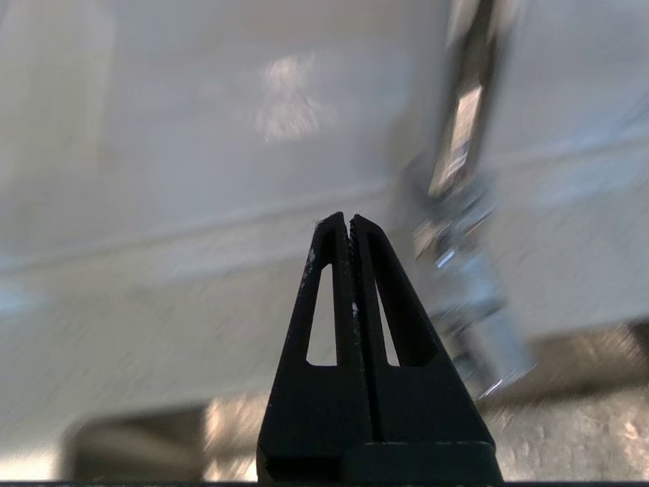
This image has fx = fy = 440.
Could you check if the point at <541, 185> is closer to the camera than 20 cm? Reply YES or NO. NO
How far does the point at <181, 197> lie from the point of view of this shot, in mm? The camera is 321 mm from the point at <181, 197>.
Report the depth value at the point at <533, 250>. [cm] 30.7 cm.
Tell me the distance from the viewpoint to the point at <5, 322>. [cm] Close to 33.7 cm.
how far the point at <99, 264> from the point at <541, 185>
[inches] I'd say 13.3 in.
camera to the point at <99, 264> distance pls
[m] The point at <99, 264> sits about 0.333 m away.
